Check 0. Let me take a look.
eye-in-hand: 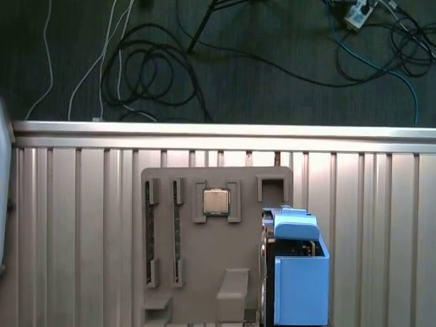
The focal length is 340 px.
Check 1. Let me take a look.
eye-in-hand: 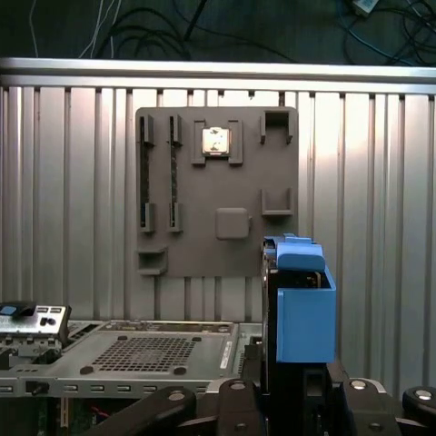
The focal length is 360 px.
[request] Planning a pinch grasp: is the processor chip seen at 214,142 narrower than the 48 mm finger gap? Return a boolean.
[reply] True
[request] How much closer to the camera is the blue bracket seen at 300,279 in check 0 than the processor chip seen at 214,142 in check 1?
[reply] 335 mm
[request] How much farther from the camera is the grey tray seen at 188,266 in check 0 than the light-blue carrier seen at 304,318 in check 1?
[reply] 349 mm
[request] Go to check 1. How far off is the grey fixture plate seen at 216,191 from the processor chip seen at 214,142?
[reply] Approximately 63 mm
